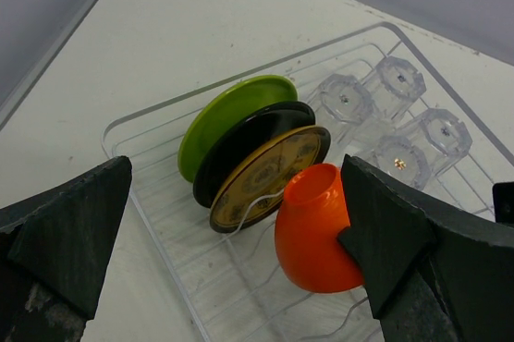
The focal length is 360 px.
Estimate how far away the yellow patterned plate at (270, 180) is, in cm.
34.8
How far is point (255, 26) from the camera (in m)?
0.574
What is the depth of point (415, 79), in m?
0.450
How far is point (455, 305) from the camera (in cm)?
6.9
